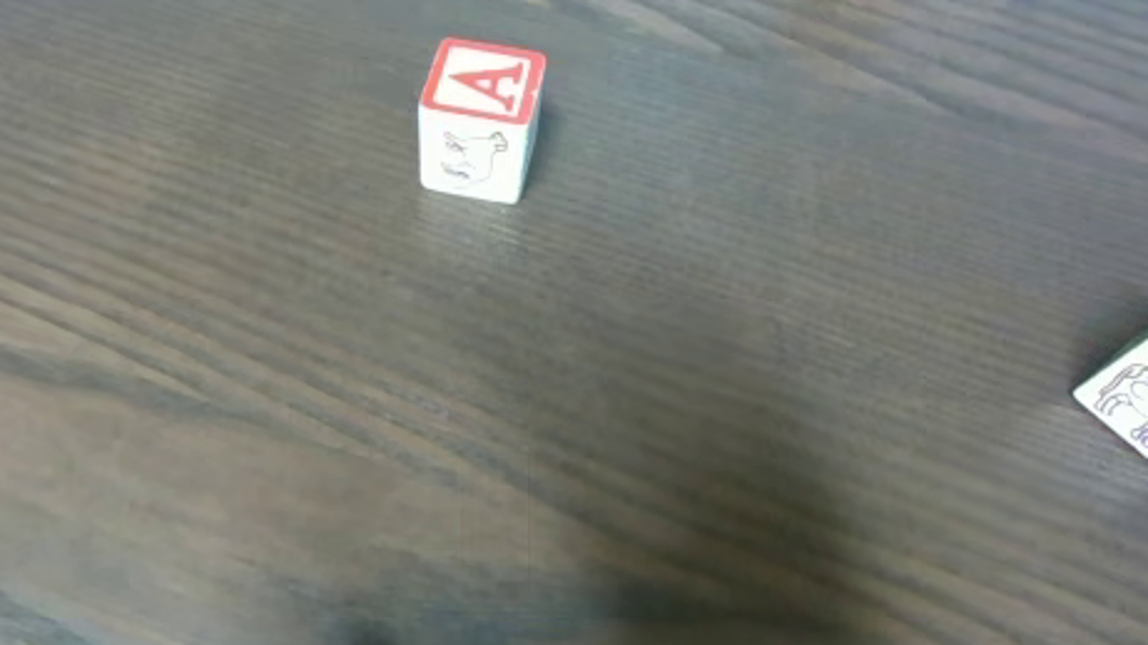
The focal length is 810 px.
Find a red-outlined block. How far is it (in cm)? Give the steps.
Position in the image: (484, 83)
Opposite edges: (431, 72), (539, 90)
Size in the image = √((539 − 431)² + (90 − 72)²) = 109 px
Physical size ≈ 3.0 cm
Distance = focal length × physical size ÷ size in the image = 810 × 3.0 ÷ 109 = 22.3 cm
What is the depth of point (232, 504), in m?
0.20
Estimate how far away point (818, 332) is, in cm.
22.2
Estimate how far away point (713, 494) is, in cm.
20.0
